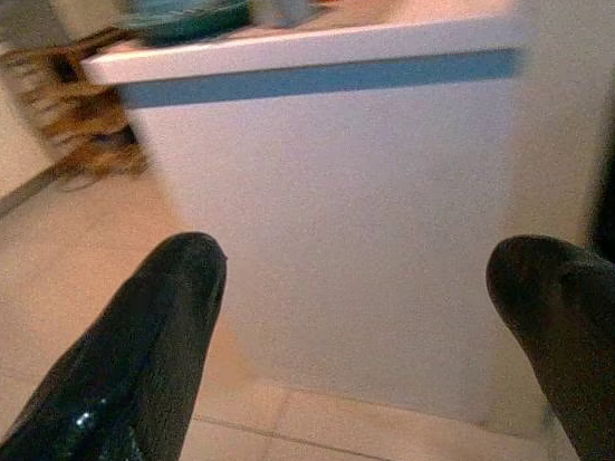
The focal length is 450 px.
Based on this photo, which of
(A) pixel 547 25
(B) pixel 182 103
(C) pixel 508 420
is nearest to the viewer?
(A) pixel 547 25

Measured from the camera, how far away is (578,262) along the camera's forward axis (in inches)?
3.08

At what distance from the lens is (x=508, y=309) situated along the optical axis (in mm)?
97

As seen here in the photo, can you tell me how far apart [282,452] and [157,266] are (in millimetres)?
950

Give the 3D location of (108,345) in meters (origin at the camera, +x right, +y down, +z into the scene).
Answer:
(-0.027, 0.016, 0.064)

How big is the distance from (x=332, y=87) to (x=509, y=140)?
8.47 inches

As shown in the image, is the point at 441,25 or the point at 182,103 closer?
the point at 441,25

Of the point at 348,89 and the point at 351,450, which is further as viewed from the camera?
the point at 351,450

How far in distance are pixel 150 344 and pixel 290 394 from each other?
1.021 m

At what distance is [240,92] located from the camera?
23.64 inches

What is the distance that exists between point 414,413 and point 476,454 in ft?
0.442

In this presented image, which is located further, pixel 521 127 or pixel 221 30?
pixel 221 30

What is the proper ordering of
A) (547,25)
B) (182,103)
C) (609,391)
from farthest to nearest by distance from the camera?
1. (182,103)
2. (547,25)
3. (609,391)

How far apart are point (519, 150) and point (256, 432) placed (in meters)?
0.780

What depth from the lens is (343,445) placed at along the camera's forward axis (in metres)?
0.908

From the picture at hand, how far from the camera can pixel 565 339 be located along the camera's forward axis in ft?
0.253

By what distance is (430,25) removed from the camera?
451 millimetres

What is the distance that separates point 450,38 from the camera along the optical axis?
0.450 meters

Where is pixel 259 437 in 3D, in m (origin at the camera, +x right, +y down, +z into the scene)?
(-0.100, 0.431, 0.961)

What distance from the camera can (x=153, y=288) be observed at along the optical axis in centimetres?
7.5

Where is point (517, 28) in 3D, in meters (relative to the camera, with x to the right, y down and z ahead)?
(0.200, -0.192, 0.418)

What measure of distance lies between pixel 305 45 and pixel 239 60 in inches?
3.64

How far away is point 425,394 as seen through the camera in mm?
884
